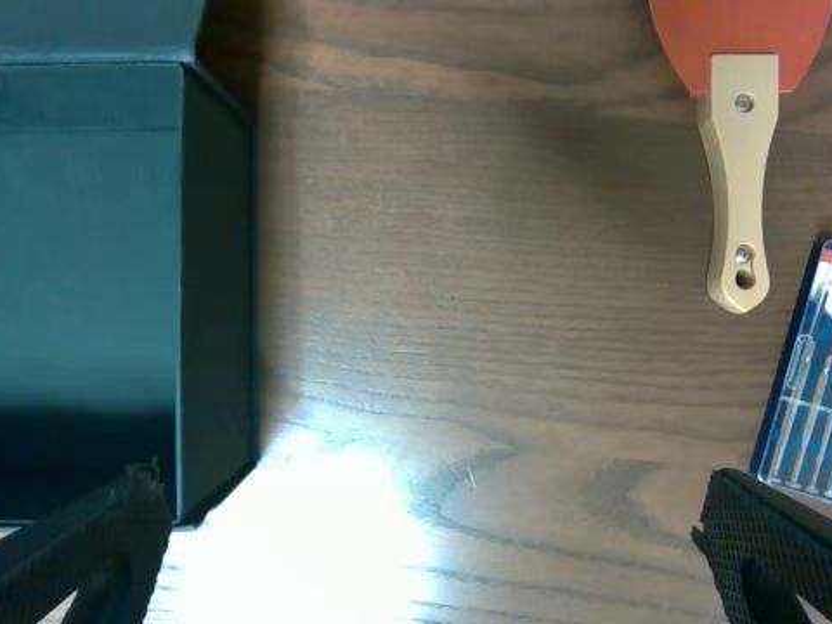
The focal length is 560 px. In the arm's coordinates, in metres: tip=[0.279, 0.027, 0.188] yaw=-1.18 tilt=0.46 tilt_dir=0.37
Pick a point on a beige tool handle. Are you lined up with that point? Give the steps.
Beige tool handle: pixel (737, 104)
Going straight down, the gripper lands at: (427, 386)
Gap right in the picture: about 0.153 m
Gap up in the picture: about 0.143 m
Picture right, in the arm's axes = (cos(yaw), sin(yaw)) = (cos(-1.18), sin(-1.18)) = (0.381, -0.925)
Picture up, in the arm's axes = (-sin(yaw), cos(yaw)) = (0.925, 0.381)
Move = gap right * picture right + gap up * picture up = 0.153 * (0.381, -0.925) + 0.143 * (0.925, 0.381) = (0.191, -0.087) m
Target = tip + move = (0.279, 0.027) + (0.191, -0.087) = (0.470, -0.060) m
Distance to move = sqrt(0.191^2 + (-0.087)^2) = 0.210 m
Lined up (within 0.02 m)? 0.210 >= 0.02, so no
